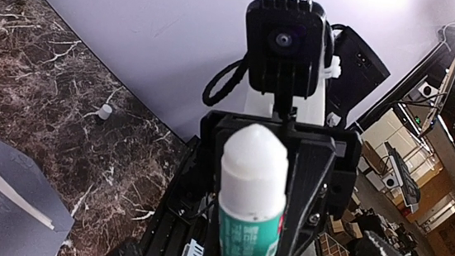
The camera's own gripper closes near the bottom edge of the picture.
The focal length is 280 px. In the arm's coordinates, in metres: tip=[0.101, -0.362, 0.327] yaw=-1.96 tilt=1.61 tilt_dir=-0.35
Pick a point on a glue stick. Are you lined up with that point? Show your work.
Glue stick: pixel (252, 198)
Where the gripper would land if lowered vertically: (250, 252)
Gap right in the picture ≈ -0.018 m
Gap up in the picture ≈ 0.000 m
Picture right, in the arm's axes = (cos(yaw), sin(yaw)) = (cos(-1.96), sin(-1.96)) = (-0.379, -0.925)
Picture up, in the arm's axes = (-sin(yaw), cos(yaw)) = (0.925, -0.379)
Move = gap right × picture right + gap up × picture up = -0.018 × (-0.379, -0.925) + 0.000 × (0.925, -0.379) = (0.007, 0.017) m
New position = tip + move = (0.101, -0.362) + (0.007, 0.017) = (0.108, -0.345) m
Distance to move = √(0.007² + 0.017²) = 0.018 m
Lined up (within 0.02 m)? 0.018 < 0.02, so yes
